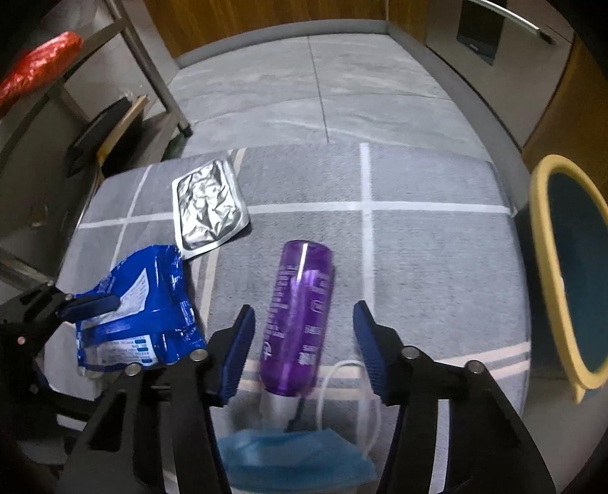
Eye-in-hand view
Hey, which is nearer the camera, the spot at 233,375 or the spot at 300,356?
The spot at 233,375 is closer to the camera.

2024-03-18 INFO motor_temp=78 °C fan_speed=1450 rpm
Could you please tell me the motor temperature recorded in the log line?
78 °C

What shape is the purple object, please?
Roughly cylindrical

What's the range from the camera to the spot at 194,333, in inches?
Maybe 5.6 inches.

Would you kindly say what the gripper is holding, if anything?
The gripper isn't holding anything.

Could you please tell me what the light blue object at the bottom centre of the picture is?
A face mask

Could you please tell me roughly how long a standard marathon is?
A standard marathon is about 42.2 kilometres long.

